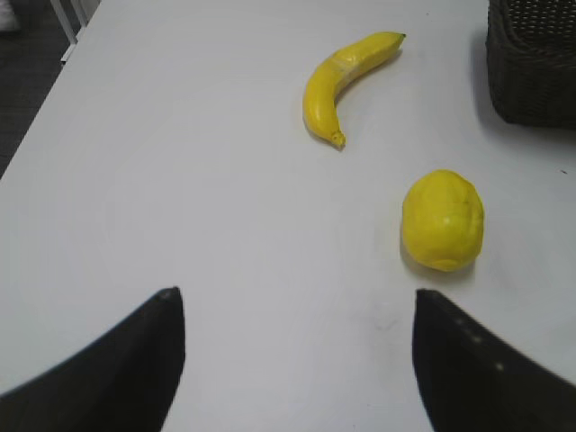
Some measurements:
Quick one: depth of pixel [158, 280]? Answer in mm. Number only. 394
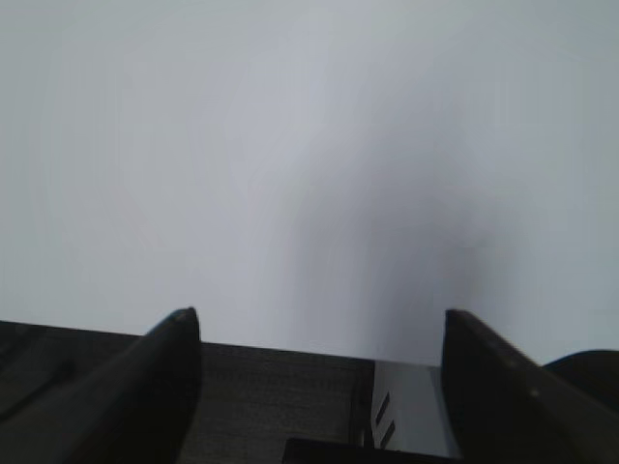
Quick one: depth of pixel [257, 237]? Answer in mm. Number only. 314
